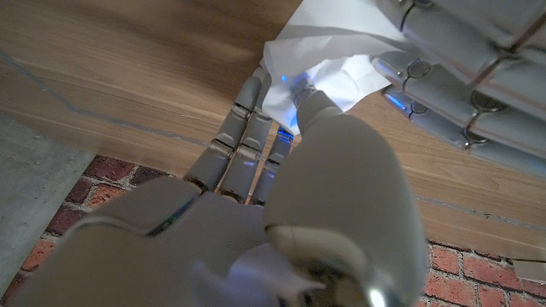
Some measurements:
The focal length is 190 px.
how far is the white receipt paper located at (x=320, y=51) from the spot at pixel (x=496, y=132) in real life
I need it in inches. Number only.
3.7
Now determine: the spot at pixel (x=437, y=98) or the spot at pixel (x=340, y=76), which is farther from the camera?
spot at pixel (x=340, y=76)
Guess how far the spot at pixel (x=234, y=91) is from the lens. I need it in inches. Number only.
7.0
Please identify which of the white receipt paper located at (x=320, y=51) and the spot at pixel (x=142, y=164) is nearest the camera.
white receipt paper located at (x=320, y=51)
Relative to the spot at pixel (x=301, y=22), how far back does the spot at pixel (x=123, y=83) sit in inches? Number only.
3.7
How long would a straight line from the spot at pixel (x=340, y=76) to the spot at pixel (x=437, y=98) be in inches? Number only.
2.1
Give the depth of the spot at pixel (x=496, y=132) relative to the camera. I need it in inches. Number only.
3.5
